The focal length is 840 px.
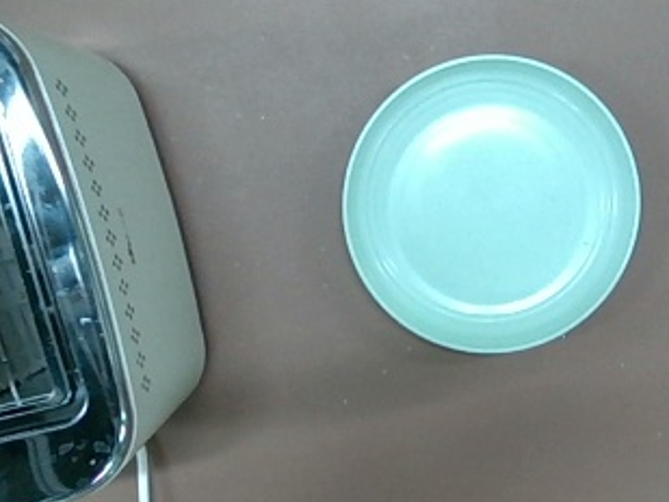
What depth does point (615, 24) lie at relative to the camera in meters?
0.558

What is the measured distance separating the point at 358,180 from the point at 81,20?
21.5cm

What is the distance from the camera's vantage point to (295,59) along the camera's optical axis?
57.8cm

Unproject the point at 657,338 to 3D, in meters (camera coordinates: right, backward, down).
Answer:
(0.230, -0.578, 0.063)

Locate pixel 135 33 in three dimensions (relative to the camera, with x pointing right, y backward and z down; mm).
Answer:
(-133, -585, -146)

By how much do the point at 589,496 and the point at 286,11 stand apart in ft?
1.327

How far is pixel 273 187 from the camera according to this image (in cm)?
58.8

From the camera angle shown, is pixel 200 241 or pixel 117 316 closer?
pixel 117 316

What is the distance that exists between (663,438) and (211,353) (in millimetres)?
331

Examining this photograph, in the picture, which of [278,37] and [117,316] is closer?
[117,316]

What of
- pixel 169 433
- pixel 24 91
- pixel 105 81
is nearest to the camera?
pixel 24 91

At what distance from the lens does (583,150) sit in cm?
55.5

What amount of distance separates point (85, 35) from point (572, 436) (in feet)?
1.437

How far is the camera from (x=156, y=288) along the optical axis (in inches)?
19.96

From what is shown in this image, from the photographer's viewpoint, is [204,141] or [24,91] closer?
[24,91]

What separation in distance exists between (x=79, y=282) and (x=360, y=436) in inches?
10.24

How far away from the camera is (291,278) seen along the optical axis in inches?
23.37

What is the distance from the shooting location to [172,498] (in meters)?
0.617

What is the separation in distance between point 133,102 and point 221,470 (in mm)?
264

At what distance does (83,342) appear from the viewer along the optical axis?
42.1cm

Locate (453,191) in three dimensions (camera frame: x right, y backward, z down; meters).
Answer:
(0.082, -0.570, -0.040)

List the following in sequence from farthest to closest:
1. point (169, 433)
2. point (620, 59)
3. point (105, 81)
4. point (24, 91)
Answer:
point (169, 433) > point (620, 59) > point (105, 81) > point (24, 91)

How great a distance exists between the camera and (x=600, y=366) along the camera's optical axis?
0.583m
